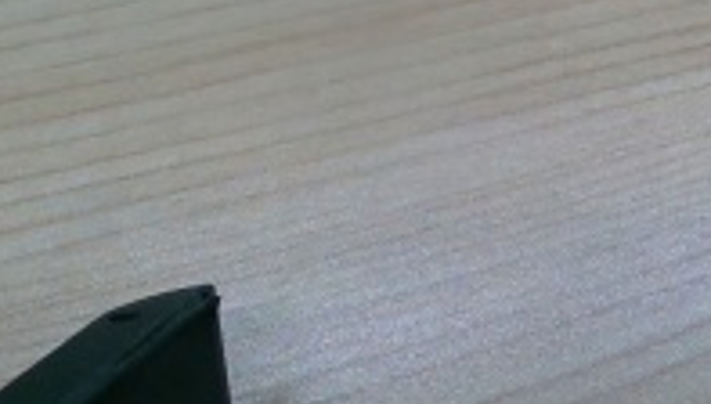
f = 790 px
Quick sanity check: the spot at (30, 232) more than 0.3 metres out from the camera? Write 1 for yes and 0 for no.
0
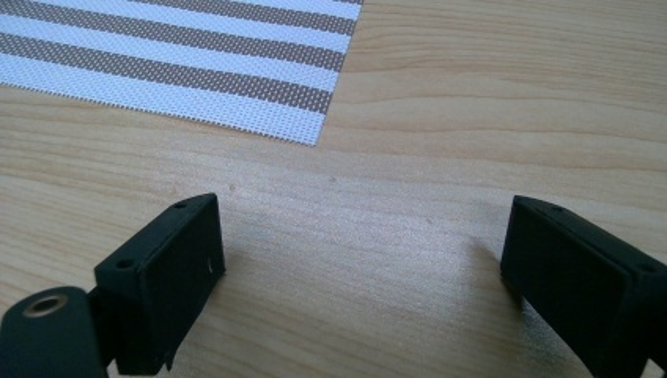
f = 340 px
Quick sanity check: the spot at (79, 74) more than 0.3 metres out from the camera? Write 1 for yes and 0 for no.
0
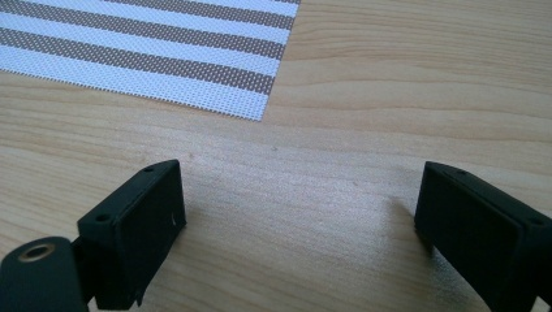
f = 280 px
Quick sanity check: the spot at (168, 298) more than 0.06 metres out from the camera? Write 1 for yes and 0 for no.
1
